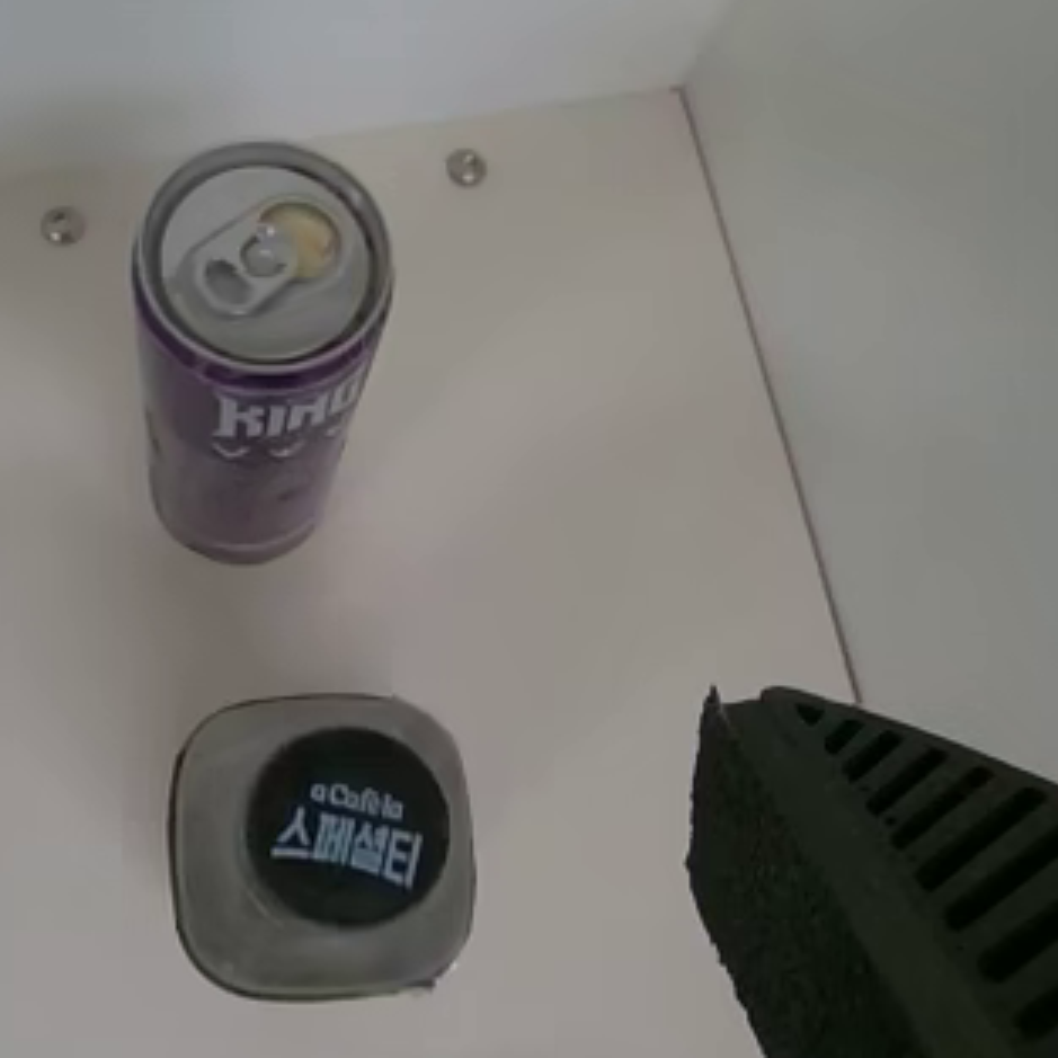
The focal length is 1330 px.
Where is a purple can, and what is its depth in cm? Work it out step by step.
Location: (265, 245)
Endpoints: (140, 353), (373, 353)
Apparent size = 373 - 140 = 233 px
Actual size ~ 5.1 cm
Depth = focal length * actual size / apparent size = 1330 * 5.1 / 233 = 29.1 cm
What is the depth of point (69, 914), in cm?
39.6
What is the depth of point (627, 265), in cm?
45.8
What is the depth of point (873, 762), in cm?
10.2
